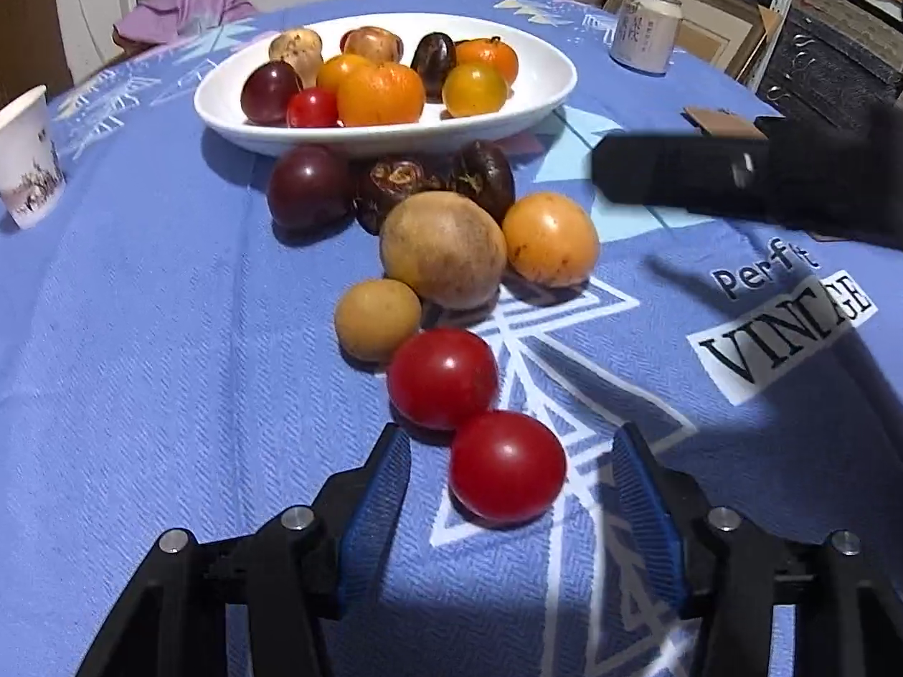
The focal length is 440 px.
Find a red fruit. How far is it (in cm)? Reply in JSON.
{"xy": [506, 465], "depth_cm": 10.4}
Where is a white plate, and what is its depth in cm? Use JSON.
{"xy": [546, 79], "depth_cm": 27.8}
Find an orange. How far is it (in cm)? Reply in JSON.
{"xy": [386, 92], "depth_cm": 19.0}
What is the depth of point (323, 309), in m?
0.157
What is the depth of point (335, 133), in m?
0.167
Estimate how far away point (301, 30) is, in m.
0.264
